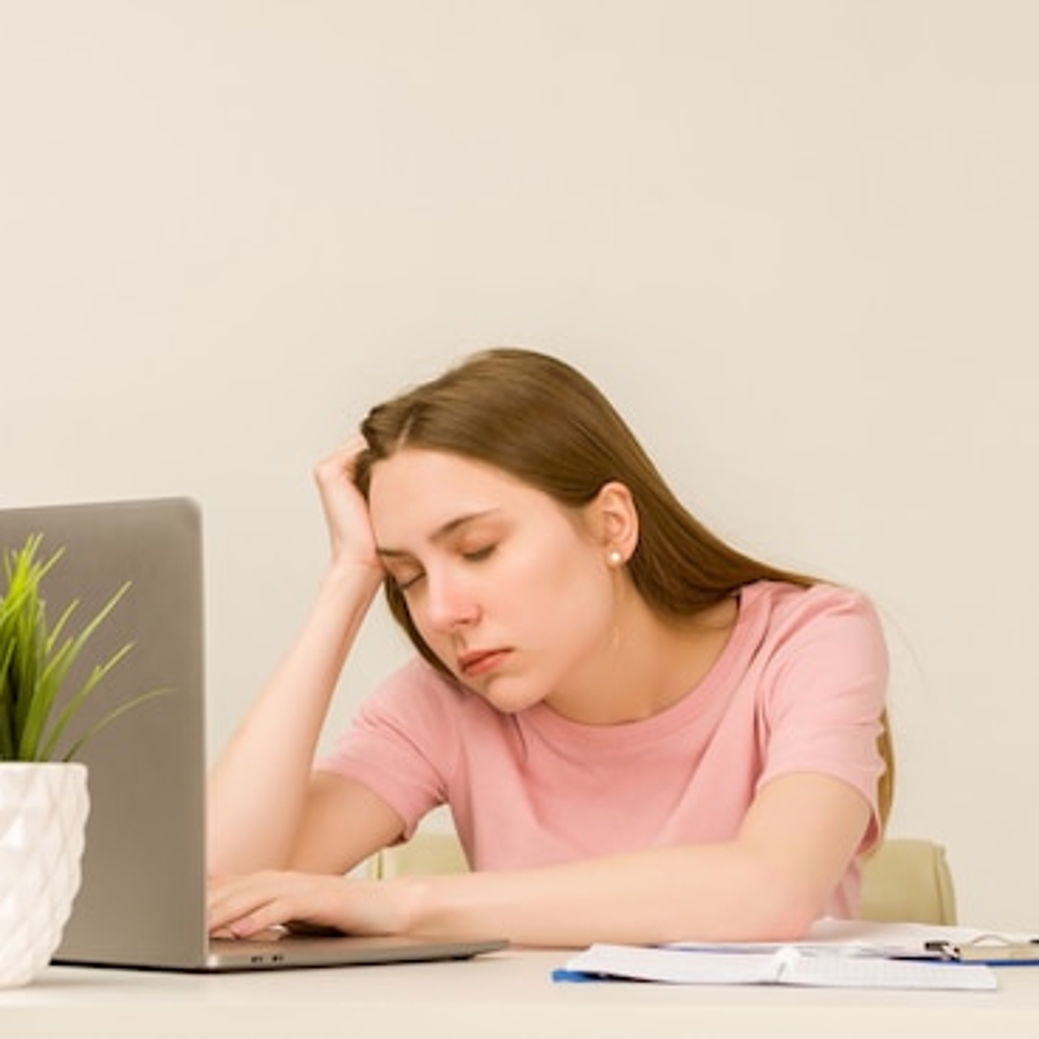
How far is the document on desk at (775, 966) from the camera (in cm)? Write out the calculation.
Endpoints: (561, 966), (996, 977)
Physical span ≈ 20.9 cm
Span in pixels = √((996 - 561)² + (977 - 966)²) = 435 px
Focal length ≈ 4140 px
Distance from the camera = focal length · physical span / span in pixels = 4140 · 20.9 / 435 = 198.9 cm
